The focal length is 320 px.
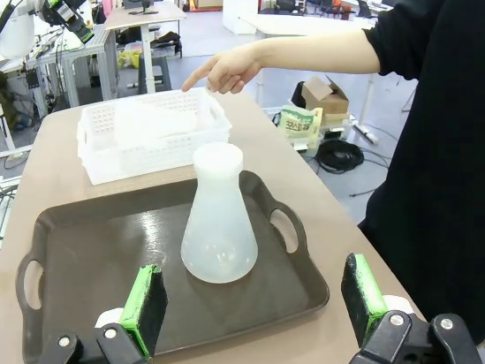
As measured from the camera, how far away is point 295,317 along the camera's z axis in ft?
1.138

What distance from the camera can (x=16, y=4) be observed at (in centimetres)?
46.7

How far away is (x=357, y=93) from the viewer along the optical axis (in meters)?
3.285

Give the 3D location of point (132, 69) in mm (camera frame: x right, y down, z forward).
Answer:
(-1312, -1346, 3521)

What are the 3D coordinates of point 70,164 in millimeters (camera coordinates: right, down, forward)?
(-362, -39, 609)

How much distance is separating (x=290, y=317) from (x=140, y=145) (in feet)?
1.219

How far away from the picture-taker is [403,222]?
18.43 inches

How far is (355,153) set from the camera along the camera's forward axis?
2163 mm

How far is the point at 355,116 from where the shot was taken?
2799 mm

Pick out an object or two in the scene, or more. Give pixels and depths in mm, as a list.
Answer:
- brown tray [97, 239]: 453 mm

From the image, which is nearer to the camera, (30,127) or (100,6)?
(30,127)

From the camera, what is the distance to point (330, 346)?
13.41 inches

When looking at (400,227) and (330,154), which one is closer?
(400,227)

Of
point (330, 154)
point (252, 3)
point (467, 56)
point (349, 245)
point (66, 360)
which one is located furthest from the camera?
point (252, 3)

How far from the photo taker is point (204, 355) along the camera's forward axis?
330 mm

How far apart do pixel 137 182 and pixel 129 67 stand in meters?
3.469

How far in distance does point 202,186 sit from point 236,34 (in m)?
5.321

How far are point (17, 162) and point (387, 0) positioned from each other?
6239 millimetres
